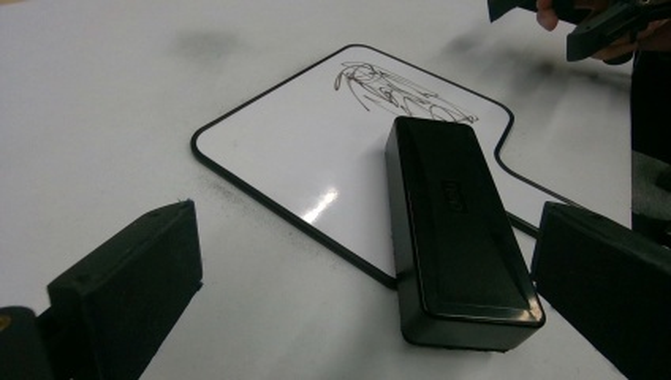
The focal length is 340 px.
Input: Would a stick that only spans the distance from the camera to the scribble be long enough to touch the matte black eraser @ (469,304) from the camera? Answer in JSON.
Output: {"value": "yes"}
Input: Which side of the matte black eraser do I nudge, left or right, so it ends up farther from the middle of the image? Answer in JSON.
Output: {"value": "left"}
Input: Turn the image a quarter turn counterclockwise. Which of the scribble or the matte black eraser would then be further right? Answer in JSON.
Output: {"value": "the matte black eraser"}
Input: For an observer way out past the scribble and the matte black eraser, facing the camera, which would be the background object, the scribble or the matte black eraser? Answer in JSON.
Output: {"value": "the matte black eraser"}
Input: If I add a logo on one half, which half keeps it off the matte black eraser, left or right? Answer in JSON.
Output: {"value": "left"}
